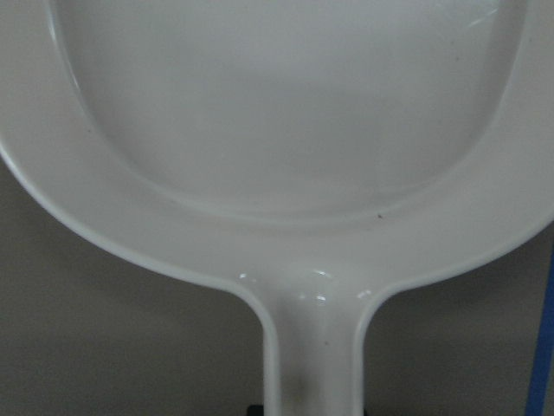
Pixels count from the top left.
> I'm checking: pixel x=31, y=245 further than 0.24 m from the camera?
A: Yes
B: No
B
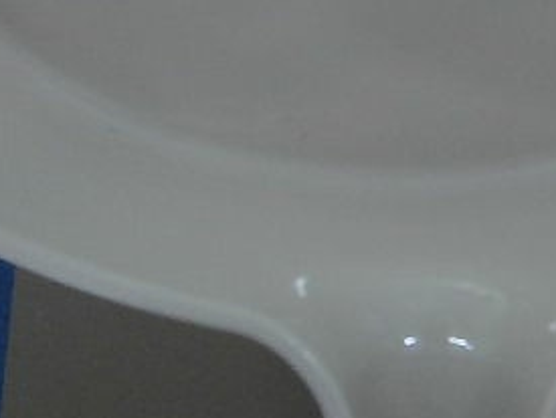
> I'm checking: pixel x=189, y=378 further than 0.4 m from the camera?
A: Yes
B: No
B
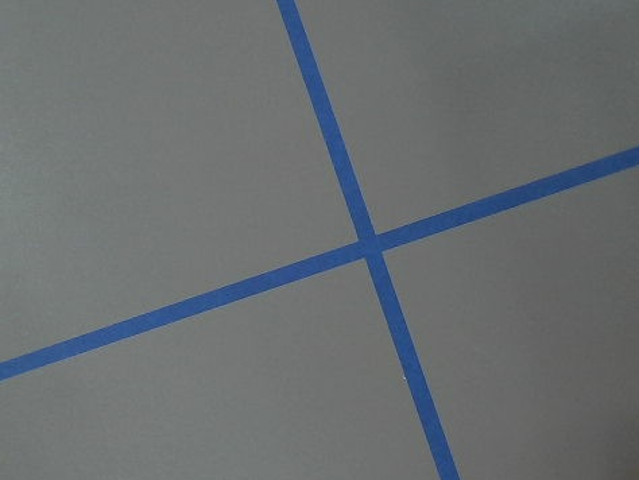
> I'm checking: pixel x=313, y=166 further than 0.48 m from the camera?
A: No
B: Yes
A
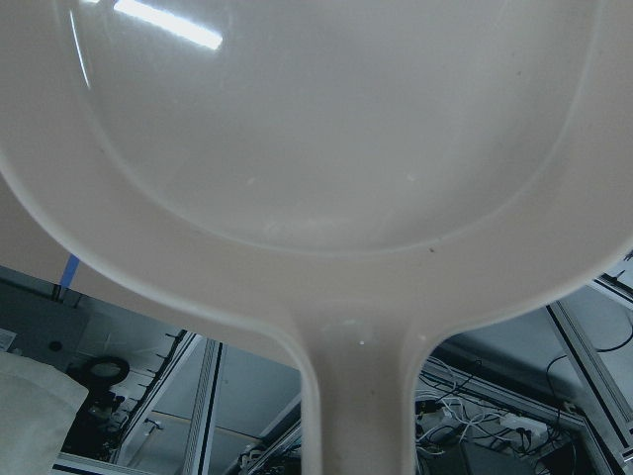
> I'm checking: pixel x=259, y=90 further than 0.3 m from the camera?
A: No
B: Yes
A
